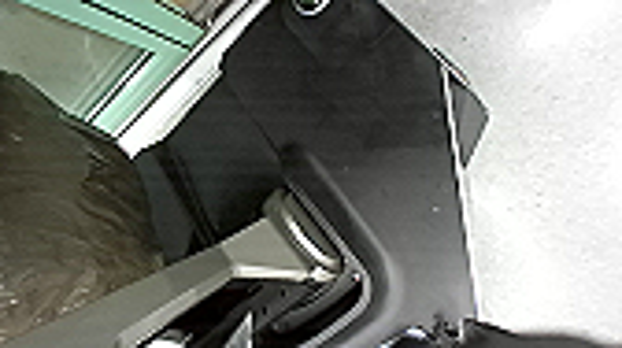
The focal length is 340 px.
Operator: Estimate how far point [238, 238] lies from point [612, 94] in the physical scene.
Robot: 67.3 cm.
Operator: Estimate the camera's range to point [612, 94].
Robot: 57.6 cm.
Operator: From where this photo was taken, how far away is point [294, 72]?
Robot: 46.3 cm.
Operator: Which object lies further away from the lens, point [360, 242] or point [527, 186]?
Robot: Point [527, 186].
